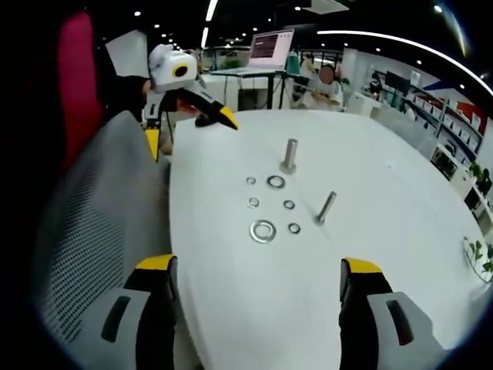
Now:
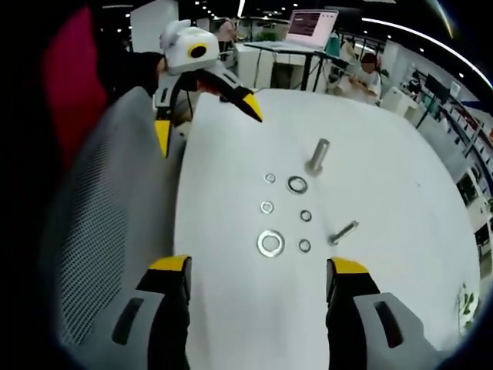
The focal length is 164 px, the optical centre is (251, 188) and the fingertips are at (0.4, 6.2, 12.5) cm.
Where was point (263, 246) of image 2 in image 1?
[255, 234]
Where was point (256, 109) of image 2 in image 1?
[232, 119]
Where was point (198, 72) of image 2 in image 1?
[180, 91]
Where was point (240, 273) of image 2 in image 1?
[239, 260]
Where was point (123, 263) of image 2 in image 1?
[120, 262]
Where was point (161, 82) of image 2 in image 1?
[149, 99]
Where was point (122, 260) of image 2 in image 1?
[119, 260]
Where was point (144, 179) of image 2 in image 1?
[137, 190]
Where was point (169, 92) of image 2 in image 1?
[156, 107]
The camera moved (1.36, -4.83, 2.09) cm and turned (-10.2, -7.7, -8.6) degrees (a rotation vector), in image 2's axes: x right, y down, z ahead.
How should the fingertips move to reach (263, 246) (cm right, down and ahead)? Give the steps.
Same point in image 1: (255, 234)
Lens distortion: small
With the camera's turn undone = (255, 234) rotated by (10.2, 7.7, 8.6) degrees = (272, 206)
Disparity in y = 206 - 246 = -40 px
Pixels from centre = 206 - 188 = 18 px
Depth = (focal length × move down - pixels from centre × move ahead) / disparity = (164 × (-4.83) - 18 × 2.09) / (-40) = (-792.12 - 37.62) / (-40) = -829.74 / (-40) = 20.7 cm
Right of the camera ≈ 1.5 cm
Down from the camera ≈ 7.7 cm
Offset = (right, down, depth) - fingertips = (1.5, 7.7, 20.7) - (0.4, 6.2, 12.5) = (1.1, 1.5, 8.2) cm
Would the fingertips close on that exact spot? no
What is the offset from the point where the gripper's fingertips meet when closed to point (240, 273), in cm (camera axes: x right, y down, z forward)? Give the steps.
Same point in image 1: (239, 260)
Lens distortion: small
With the camera's turn undone = (239, 260) rotated by (10.2, 7.7, 8.6) degrees = (253, 226)
Disparity in y = 226 - 273 = -47 px
Pixels from centre = 226 - 188 = 38 px
Depth = (focal length × move down - pixels from centre × move ahead) / disparity = (164 × (-4.83) - 38 × 2.09) / (-47) = (-792.12 - 79.42) / (-47) = -871.54 / (-47) = 18.5 cm
Right of the camera ≈ -1.4 cm
Down from the camera ≈ 10.6 cm
Offset = (right, down, depth) - fingertips = (-1.4, 10.6, 18.5) - (0.4, 6.2, 12.5) = (-1.8, 4.4, 6.0) cm
Would the fingertips close on that exact spot? no
